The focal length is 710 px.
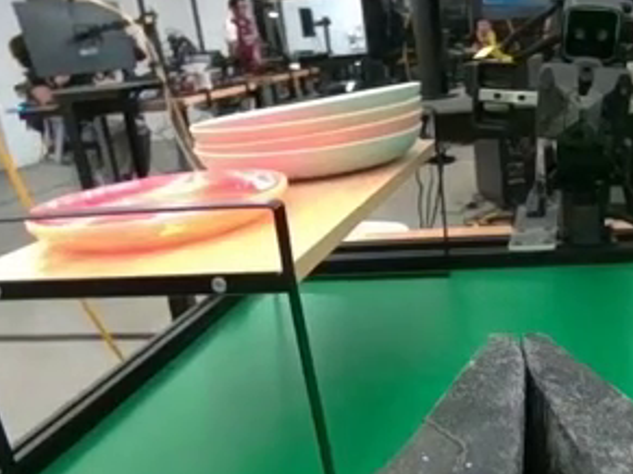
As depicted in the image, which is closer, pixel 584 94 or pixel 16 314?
pixel 584 94

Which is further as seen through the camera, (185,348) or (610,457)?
(185,348)

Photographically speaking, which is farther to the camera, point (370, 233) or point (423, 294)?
point (370, 233)

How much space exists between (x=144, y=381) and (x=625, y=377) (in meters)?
0.390

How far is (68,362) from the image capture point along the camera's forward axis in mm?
2966

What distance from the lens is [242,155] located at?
572mm

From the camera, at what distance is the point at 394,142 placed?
22.92 inches

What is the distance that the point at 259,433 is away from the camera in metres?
0.504

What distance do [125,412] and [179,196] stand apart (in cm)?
18.2

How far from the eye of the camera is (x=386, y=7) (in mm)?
4457

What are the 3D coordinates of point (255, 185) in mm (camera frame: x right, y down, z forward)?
(-39, -35, 503)

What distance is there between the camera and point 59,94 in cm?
407.3

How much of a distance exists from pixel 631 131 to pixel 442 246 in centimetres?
31.0

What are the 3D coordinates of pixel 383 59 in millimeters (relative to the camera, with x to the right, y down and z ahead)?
(443, -1126, 4516)

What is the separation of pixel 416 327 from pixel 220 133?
239mm

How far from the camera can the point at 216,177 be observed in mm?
535

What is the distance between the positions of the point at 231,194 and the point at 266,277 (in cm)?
14.9

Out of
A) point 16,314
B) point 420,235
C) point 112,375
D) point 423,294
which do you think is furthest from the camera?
point 16,314

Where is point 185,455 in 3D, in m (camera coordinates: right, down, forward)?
(-0.085, 0.148, 0.498)

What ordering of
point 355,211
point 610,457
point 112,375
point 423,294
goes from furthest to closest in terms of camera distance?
point 423,294 > point 112,375 > point 355,211 > point 610,457

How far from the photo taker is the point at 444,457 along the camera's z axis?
0.067 meters

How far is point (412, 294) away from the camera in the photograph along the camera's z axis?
727mm

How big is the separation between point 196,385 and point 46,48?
155.74 inches
